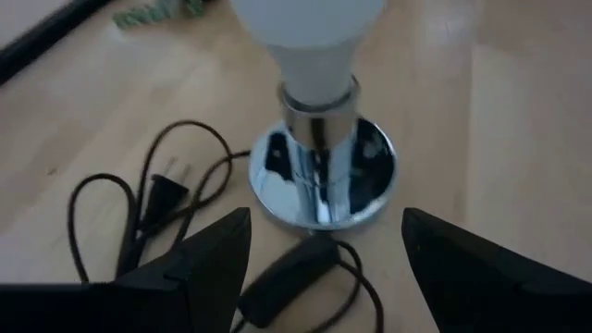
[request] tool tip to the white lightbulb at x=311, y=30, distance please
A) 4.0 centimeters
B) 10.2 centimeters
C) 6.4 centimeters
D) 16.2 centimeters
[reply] C
